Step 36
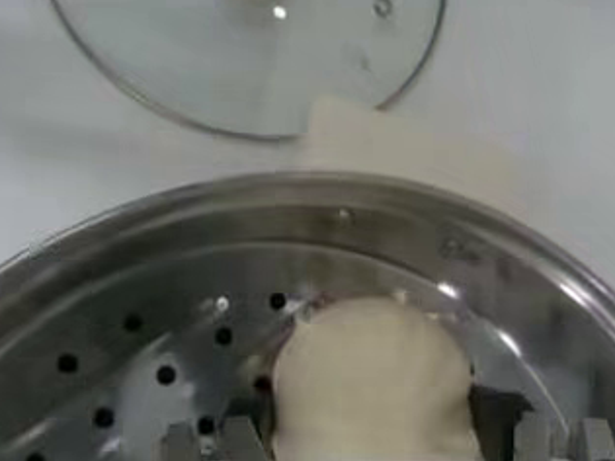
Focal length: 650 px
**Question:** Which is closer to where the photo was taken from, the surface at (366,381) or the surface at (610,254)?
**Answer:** the surface at (366,381)

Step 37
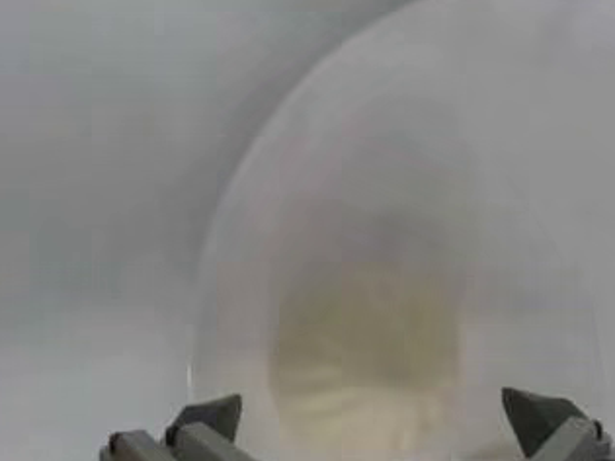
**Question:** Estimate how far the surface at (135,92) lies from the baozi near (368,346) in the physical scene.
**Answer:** ~14.4 centimetres

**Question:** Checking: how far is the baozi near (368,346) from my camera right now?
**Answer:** ~27.8 centimetres

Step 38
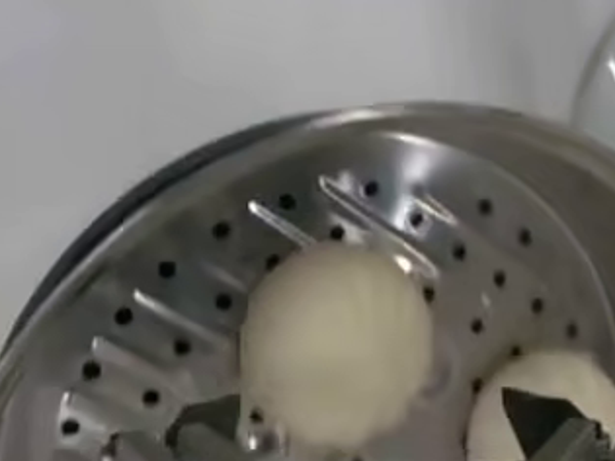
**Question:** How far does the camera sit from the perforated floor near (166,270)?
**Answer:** ~24.6 centimetres

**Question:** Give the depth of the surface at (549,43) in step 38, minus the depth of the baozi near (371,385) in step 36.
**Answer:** 21.6 centimetres

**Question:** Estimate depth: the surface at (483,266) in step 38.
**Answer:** ~28.1 centimetres

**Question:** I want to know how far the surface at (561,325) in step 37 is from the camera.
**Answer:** ~29.1 centimetres

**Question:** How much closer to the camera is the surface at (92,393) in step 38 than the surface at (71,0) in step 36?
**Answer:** 16.7 centimetres

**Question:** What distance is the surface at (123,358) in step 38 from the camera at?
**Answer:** ~24.3 centimetres

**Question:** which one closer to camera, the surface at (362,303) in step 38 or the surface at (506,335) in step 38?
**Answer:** the surface at (362,303) in step 38

